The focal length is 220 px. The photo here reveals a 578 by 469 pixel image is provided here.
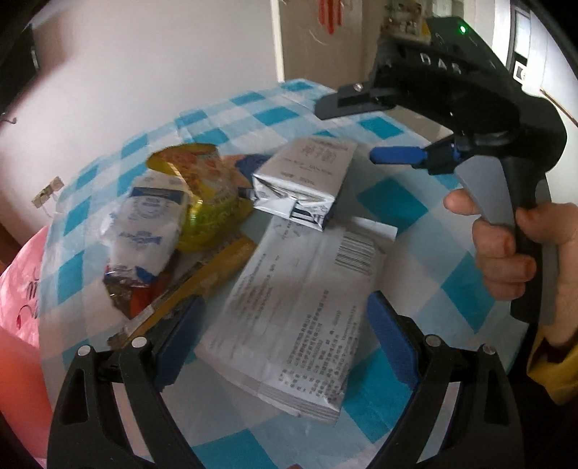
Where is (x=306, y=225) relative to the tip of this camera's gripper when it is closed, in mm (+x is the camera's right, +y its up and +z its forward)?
(14, 42, 20)

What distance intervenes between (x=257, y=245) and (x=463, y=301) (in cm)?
16.9

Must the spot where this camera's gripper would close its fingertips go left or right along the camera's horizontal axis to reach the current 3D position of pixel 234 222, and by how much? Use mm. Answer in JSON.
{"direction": "left", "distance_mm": 39}

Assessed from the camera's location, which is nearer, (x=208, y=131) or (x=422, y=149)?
(x=422, y=149)

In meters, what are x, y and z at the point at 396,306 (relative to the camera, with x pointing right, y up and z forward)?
(0.075, -0.048, 0.133)

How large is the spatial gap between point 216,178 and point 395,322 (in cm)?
14.4

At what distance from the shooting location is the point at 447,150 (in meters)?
0.146

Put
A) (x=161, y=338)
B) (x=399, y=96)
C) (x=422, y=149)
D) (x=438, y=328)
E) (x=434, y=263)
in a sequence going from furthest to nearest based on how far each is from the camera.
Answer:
(x=422, y=149)
(x=434, y=263)
(x=438, y=328)
(x=399, y=96)
(x=161, y=338)

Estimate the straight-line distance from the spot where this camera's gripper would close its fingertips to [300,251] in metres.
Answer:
0.029

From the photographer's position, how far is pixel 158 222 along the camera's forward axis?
0.430 ft

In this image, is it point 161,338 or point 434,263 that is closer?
point 161,338

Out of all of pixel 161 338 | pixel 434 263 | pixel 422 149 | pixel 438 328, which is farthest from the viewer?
pixel 422 149

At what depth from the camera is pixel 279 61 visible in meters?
0.828

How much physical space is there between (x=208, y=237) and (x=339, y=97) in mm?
129

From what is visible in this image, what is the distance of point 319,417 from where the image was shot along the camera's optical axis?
0.095 metres

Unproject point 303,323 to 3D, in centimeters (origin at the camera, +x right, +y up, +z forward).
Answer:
(1.0, -5.0, 11.8)

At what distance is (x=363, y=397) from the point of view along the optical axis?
0.100 meters

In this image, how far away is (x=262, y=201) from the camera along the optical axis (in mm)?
149

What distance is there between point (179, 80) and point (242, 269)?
1345mm

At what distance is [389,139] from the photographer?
0.251 metres

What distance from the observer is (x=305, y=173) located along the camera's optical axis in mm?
139

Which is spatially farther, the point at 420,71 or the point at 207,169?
the point at 207,169

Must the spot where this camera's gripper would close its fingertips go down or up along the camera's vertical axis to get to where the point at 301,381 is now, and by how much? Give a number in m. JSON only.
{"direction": "down", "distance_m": 0.045}

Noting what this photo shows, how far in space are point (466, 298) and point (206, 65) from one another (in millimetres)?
1458

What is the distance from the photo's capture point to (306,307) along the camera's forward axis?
0.403ft

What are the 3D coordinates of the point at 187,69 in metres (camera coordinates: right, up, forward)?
(-0.565, 0.953, 0.906)

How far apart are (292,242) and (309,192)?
0.118ft
